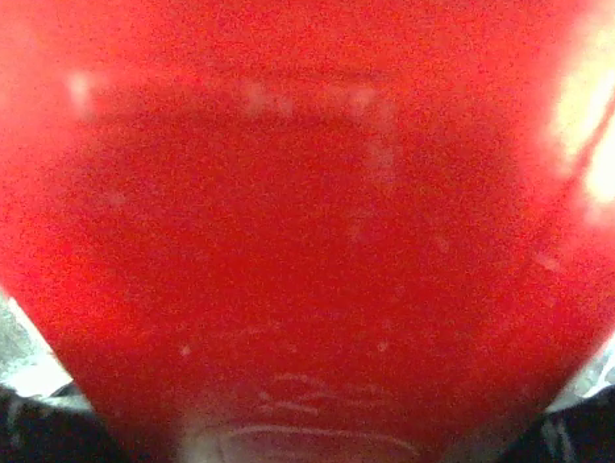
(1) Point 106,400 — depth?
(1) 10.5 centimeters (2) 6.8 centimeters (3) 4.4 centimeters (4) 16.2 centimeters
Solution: 3
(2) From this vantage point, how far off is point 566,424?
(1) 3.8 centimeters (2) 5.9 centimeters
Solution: 1
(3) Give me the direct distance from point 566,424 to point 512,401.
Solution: 0.4 centimeters.
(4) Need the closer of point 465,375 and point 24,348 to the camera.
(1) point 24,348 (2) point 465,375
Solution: 2
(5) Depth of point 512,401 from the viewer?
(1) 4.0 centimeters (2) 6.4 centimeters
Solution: 1
